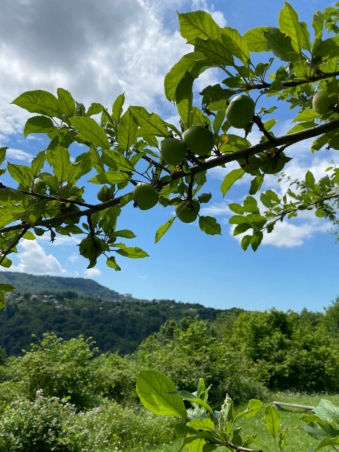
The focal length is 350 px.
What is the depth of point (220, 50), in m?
0.382
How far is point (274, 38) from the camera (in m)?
0.413
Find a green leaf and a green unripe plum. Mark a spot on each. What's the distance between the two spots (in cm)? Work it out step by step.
Green leaf: at (185, 98), depth ~ 41.8 cm
Green unripe plum: at (240, 111), depth ~ 39.7 cm
Difference across the image ~ 6.6 cm
Depth difference = 41.8 - 39.7 = 2.1 cm
Distance = sqrt(difference across the image**2 + depth difference**2) = sqrt(6.6**2 + 2.1**2) = 6.9 cm
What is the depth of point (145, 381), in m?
0.357
